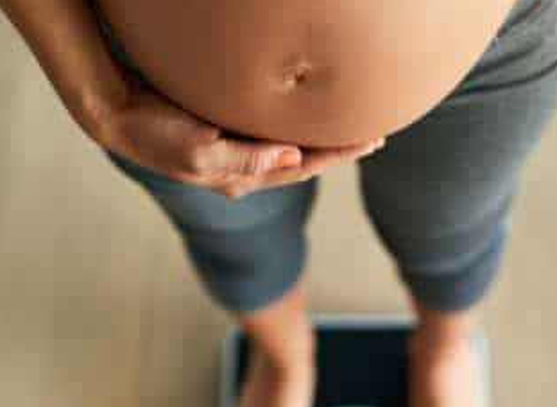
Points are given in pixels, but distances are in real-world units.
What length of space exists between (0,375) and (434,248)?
22.9 inches

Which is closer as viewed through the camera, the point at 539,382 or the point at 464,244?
the point at 464,244

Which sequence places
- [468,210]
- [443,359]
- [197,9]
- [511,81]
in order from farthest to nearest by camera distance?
1. [443,359]
2. [468,210]
3. [511,81]
4. [197,9]

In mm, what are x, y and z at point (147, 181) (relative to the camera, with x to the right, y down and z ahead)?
(-84, -14, 699)

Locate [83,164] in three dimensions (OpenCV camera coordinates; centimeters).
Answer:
(-24, -5, 132)

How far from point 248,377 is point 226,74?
2.09 ft

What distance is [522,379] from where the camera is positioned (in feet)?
3.82

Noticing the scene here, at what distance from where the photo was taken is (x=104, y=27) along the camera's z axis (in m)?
0.60

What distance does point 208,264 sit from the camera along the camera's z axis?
877mm

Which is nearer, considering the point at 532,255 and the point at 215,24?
the point at 215,24

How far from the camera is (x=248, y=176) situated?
1.98 feet

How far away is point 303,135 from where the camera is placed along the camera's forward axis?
599mm

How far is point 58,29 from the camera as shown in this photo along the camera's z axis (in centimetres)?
57

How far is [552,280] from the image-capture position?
1.21m

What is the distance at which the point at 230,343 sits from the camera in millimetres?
1182

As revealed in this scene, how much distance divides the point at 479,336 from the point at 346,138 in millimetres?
624

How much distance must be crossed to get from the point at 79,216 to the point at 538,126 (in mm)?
713

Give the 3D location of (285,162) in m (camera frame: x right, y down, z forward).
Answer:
(0.00, -0.02, 0.60)

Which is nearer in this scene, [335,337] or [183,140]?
[183,140]

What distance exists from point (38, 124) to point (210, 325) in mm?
343

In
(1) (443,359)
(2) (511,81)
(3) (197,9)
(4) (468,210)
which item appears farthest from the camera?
(1) (443,359)

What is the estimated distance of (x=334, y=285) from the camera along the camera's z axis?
48.1 inches

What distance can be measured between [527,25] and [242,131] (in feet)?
0.57
